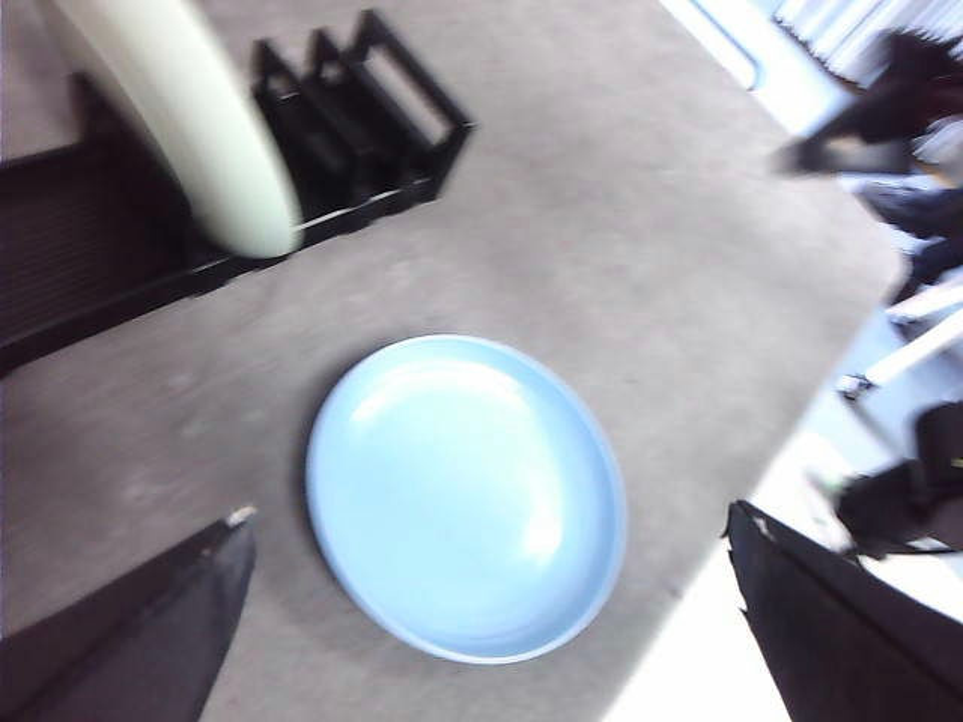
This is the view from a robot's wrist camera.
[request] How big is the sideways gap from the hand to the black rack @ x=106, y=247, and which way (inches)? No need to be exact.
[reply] left by 9 inches
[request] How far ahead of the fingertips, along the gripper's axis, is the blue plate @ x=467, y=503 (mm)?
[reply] 259 millimeters
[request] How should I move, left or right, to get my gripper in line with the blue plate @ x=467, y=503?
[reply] left
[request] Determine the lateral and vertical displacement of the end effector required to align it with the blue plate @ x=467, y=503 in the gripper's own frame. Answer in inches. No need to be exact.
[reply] left by 1 inch, down by 6 inches
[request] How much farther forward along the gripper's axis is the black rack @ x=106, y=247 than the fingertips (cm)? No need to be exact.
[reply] 30 centimeters
